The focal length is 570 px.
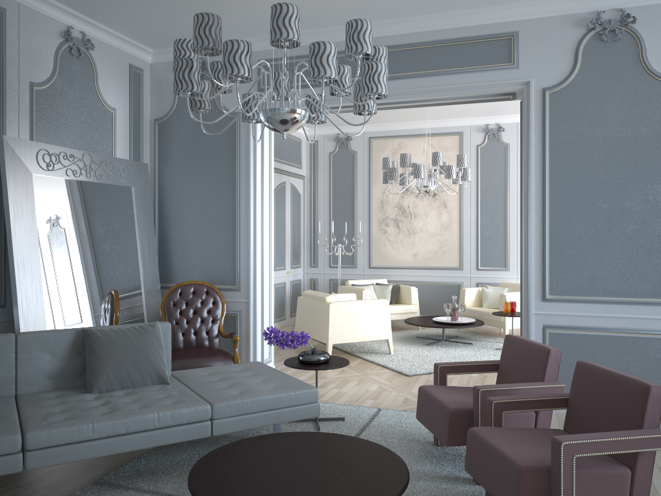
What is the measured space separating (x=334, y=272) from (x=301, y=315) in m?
2.25

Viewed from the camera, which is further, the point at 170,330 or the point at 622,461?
the point at 170,330

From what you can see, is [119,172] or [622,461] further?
[119,172]

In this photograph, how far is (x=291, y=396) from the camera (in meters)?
2.97

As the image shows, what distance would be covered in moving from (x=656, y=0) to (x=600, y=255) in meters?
1.65

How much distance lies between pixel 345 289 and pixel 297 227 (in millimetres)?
1320

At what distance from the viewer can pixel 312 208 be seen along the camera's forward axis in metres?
8.30

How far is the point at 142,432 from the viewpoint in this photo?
2.59 meters

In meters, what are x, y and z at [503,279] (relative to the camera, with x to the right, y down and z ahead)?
(2.25, 0.54, 7.44)

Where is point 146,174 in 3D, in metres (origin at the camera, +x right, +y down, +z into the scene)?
(-1.53, -0.52, 4.74)

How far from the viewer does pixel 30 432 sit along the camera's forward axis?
93.0 inches

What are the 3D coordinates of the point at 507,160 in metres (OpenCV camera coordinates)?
(2.29, -1.00, 7.41)

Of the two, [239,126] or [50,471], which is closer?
[50,471]

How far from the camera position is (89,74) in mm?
4213

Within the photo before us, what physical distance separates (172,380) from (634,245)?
2983mm

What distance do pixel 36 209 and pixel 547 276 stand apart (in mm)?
3376

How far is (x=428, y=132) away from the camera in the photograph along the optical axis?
7758mm

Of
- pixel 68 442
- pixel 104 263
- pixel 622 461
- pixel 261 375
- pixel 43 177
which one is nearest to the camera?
pixel 622 461

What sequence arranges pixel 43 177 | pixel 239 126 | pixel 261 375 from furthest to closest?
pixel 239 126 → pixel 43 177 → pixel 261 375

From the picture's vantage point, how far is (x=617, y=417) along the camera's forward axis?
7.30 feet

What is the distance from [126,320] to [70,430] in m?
1.97

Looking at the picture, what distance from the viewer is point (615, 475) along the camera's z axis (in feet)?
6.84

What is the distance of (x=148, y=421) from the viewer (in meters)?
2.59
